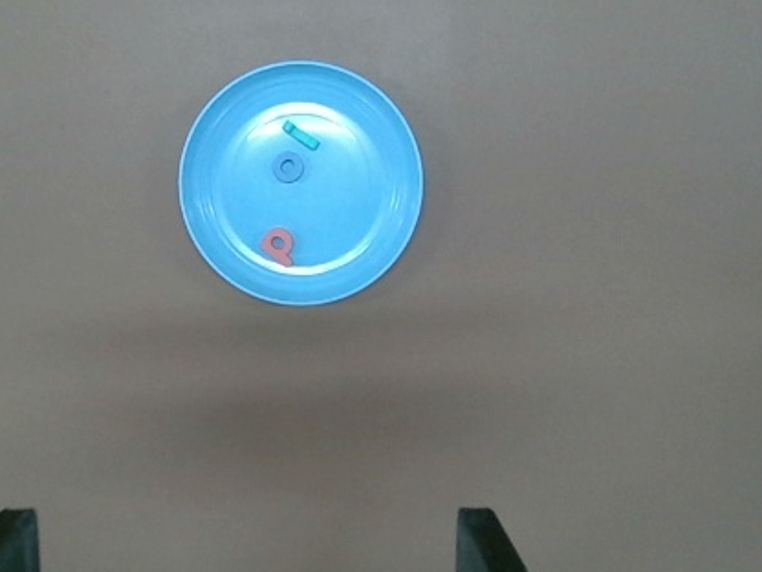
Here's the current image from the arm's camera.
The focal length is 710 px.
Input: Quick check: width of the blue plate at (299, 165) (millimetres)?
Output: 196
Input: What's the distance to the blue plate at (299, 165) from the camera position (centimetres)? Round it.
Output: 59
